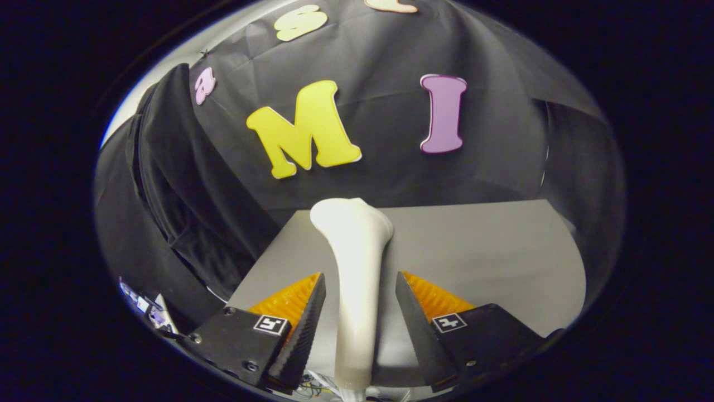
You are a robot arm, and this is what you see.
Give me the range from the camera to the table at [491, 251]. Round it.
19 centimetres
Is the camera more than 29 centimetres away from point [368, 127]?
yes
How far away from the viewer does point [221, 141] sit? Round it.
48 centimetres
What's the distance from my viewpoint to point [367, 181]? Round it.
57 centimetres
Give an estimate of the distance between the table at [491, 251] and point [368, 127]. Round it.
45 centimetres
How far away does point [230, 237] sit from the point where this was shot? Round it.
22 centimetres
